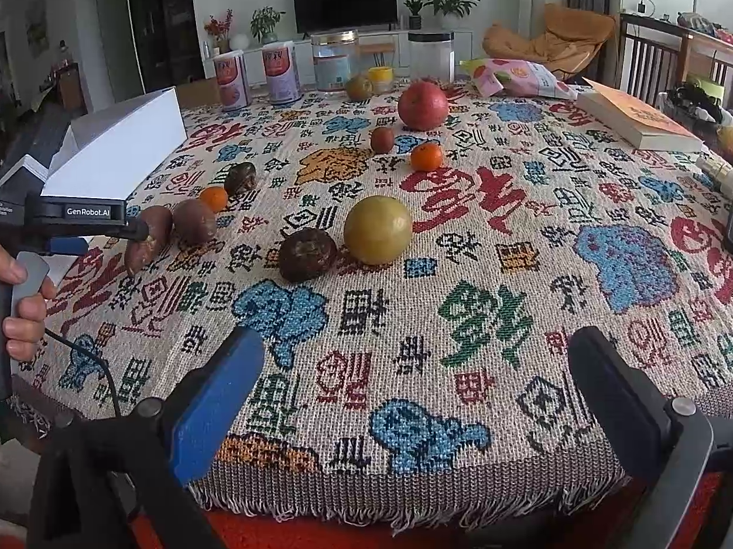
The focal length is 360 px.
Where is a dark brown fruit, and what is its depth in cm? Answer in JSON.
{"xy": [308, 251], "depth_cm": 25.0}
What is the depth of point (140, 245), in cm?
25.0
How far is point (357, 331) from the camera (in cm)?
21.8
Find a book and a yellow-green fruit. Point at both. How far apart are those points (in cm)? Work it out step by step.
Book: pixel (637, 122), depth: about 43.9 cm
Yellow-green fruit: pixel (377, 230), depth: about 24.7 cm
Offset in the image plane: about 38.4 cm
Depth offset = 43.9 - 24.7 = 19.2 cm
Straight-line distance = sqrt(offset in the image plane^2 + depth offset^2) = sqrt(38.4^2 + 19.2^2) = 42.9 cm
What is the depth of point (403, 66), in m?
2.76
